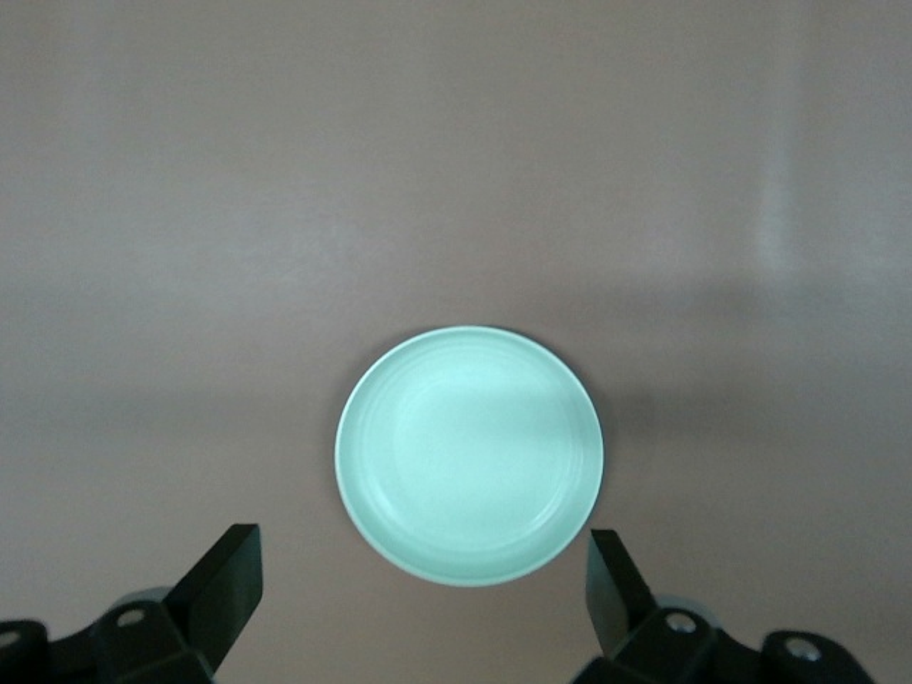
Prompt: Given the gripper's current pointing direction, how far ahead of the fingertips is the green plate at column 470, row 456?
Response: 10.5 inches.

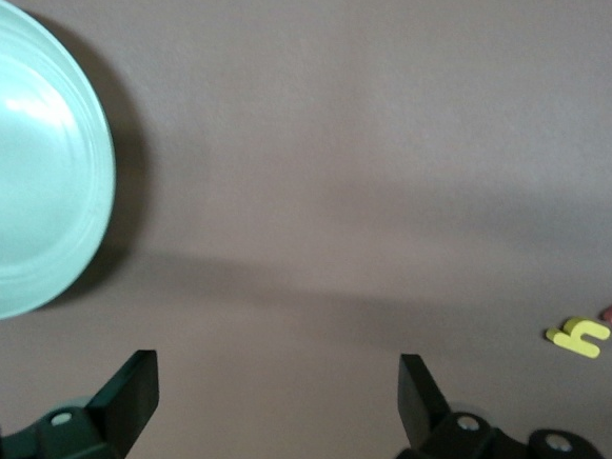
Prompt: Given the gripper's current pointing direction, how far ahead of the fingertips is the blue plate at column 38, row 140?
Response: 4.0 inches.

